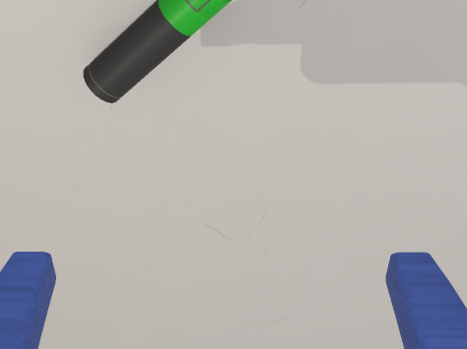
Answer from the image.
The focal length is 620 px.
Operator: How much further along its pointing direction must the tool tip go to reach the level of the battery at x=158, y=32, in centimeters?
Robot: The battery at x=158, y=32 is 7.3 centimeters ahead.
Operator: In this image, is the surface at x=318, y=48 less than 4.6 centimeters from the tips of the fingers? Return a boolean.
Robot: false
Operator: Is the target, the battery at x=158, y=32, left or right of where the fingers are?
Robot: Left, as far as I can tell.
